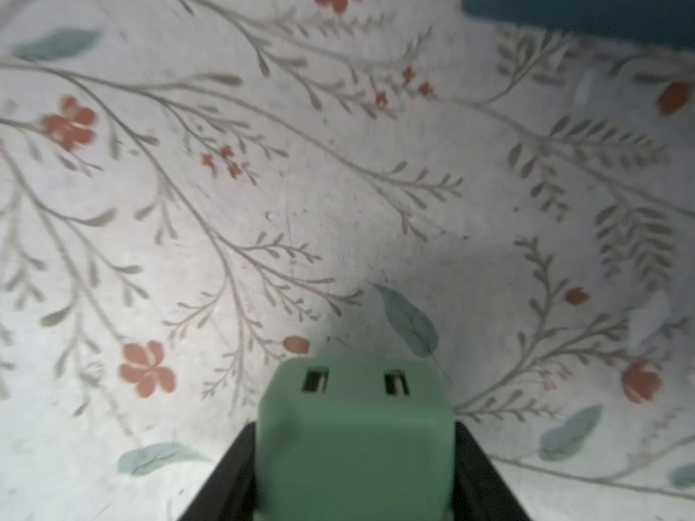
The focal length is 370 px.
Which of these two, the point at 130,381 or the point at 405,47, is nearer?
the point at 405,47

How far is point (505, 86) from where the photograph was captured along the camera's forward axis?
0.105 m

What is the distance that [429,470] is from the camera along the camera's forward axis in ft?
0.244

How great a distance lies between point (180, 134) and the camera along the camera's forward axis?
113 millimetres

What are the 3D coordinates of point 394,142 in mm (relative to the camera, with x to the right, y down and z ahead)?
(14, -34, 110)

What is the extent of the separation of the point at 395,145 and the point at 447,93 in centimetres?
2.1

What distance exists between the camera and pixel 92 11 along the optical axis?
11.0cm

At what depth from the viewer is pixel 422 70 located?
0.106m

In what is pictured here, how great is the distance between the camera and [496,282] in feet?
0.372

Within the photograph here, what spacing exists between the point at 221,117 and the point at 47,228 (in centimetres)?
6.5

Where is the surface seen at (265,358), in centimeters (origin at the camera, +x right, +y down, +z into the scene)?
(-2.6, 2.9, 12.2)

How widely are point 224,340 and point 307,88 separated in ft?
0.256

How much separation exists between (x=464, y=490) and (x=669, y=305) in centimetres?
8.9

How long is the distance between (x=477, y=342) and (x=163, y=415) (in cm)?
10.4

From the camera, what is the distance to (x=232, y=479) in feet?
0.241

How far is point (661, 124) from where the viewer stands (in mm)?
104

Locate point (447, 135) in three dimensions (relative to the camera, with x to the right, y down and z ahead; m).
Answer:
(0.030, -0.035, 0.108)

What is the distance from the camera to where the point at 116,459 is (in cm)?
13.0

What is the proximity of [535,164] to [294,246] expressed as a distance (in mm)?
77
